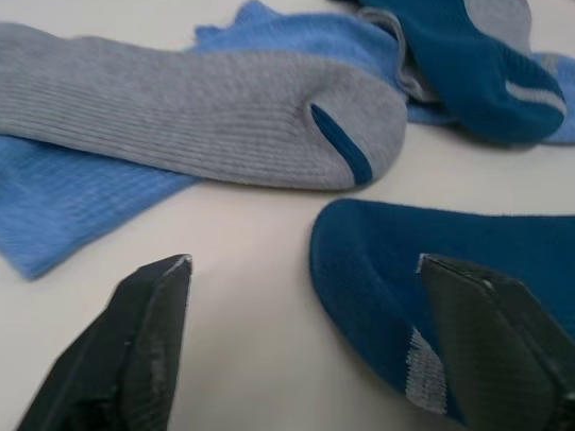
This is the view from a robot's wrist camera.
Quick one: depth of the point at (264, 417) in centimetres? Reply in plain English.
9.9 cm or so.
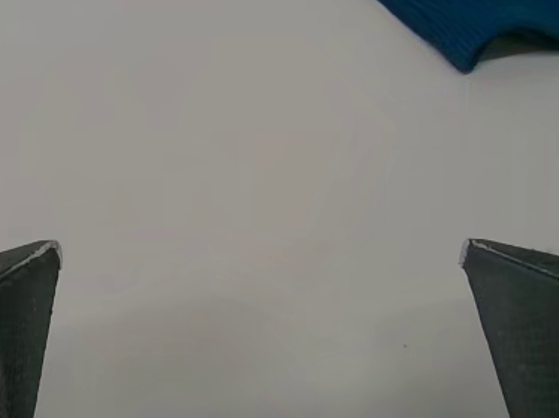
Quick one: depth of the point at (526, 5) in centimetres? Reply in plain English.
20.1 cm or so.
